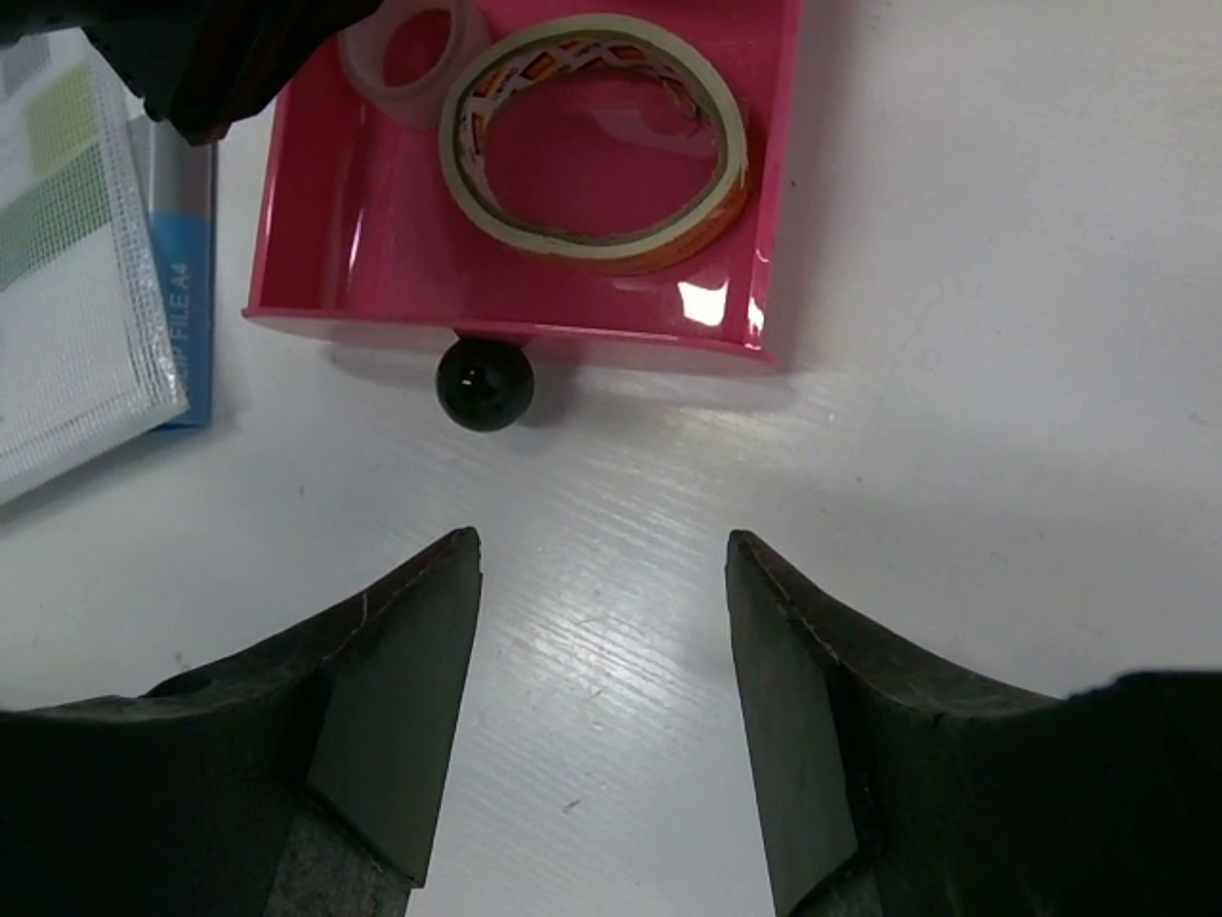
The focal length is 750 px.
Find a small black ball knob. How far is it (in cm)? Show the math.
Location: (485, 377)
Opposite edges: (436, 384), (533, 384)
Apparent size = 533 - 436 = 97 px
Actual size ≈ 3.0 cm
Depth = focal length × actual size / apparent size = 750 × 3.0 / 97 = 23.2 cm
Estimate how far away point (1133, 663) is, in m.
0.20
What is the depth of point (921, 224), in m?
0.23
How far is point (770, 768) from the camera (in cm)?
10.2
